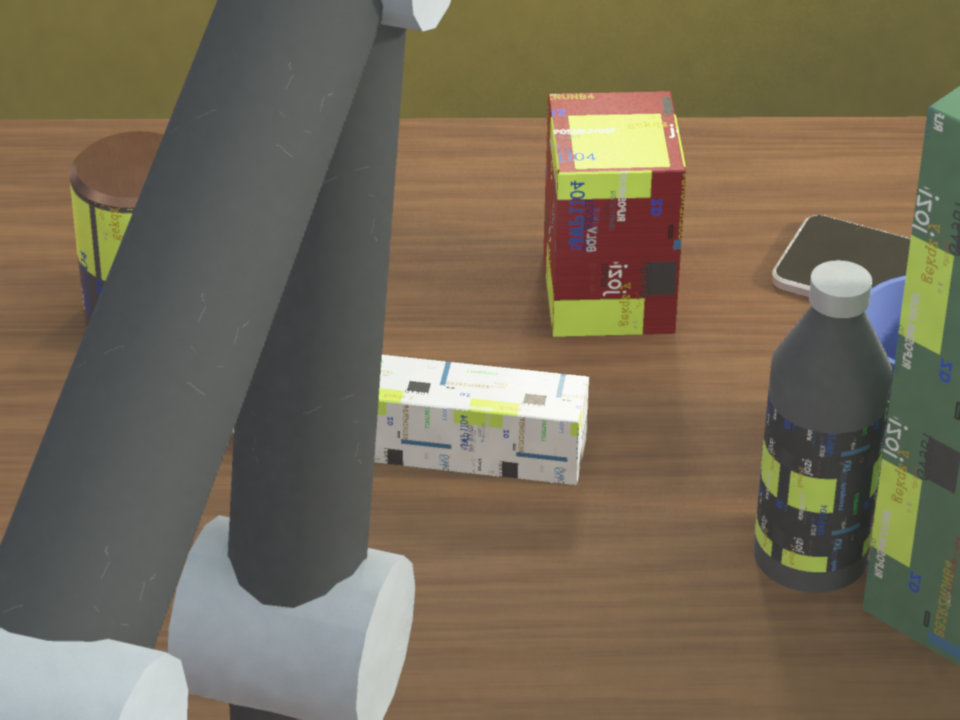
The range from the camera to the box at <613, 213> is 1.6 m.
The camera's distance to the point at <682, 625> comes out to 1.5 m.
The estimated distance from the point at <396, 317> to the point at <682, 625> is 0.3 m.
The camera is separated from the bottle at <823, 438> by 1.4 m.
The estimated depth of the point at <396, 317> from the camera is 1.7 m.
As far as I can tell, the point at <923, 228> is 1.3 m from the camera.
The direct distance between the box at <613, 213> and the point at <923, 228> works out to 0.3 m.
